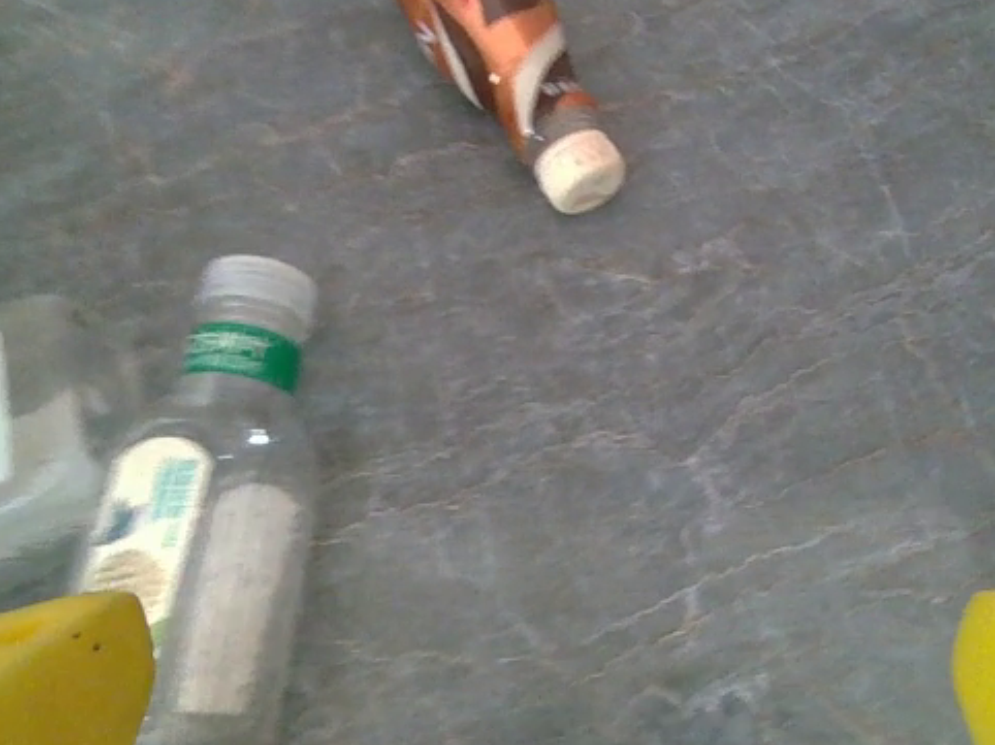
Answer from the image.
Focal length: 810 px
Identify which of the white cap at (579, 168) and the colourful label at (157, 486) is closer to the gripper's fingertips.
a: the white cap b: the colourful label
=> b: the colourful label
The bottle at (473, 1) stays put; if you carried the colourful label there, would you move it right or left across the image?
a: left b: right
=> b: right
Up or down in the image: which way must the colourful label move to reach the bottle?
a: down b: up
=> b: up
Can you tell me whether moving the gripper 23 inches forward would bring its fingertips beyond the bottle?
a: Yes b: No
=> a: Yes
